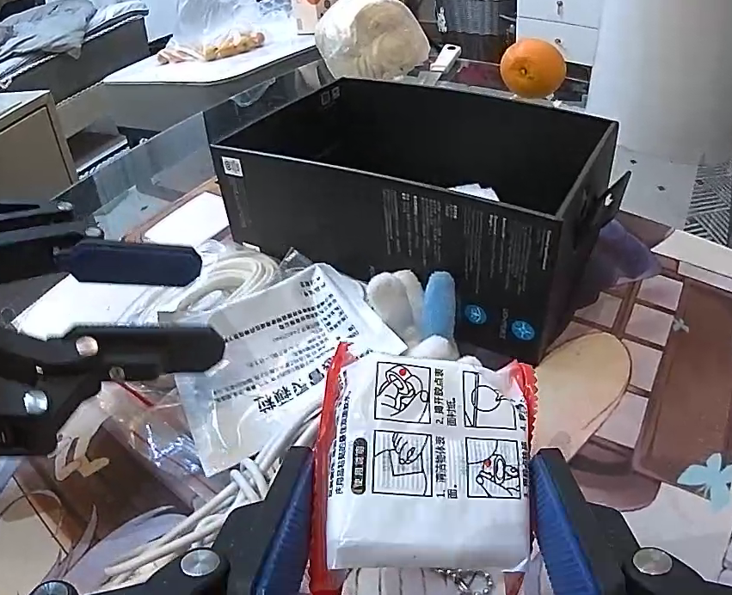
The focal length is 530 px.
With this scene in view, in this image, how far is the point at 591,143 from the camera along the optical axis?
260 millimetres

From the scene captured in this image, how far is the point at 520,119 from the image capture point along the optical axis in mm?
276

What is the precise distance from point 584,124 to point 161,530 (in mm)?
277

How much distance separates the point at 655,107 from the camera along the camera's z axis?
364 millimetres

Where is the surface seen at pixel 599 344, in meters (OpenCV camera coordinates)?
(0.107, 0.021, 0.225)

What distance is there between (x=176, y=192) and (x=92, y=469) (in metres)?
0.253

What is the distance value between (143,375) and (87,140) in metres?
2.003

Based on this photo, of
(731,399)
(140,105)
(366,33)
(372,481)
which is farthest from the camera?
(140,105)

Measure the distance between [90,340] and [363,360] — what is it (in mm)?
91

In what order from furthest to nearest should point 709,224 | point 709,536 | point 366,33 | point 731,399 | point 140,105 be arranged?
1. point 140,105
2. point 366,33
3. point 709,224
4. point 731,399
5. point 709,536

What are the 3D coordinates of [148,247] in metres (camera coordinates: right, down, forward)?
(-0.089, -0.021, 0.203)

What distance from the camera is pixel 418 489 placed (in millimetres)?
102

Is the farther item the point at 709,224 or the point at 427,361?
the point at 709,224

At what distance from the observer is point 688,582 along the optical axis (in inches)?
2.43

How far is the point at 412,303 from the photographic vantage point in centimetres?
20.7

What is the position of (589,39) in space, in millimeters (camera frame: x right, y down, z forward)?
(808, -993, 1691)

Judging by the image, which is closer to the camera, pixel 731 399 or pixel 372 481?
pixel 372 481

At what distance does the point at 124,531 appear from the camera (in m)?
0.175

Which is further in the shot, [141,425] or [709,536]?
[141,425]

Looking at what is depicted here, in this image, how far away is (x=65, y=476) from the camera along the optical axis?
0.195m

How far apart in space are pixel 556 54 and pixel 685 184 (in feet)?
0.646

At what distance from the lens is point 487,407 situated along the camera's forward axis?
0.115 meters
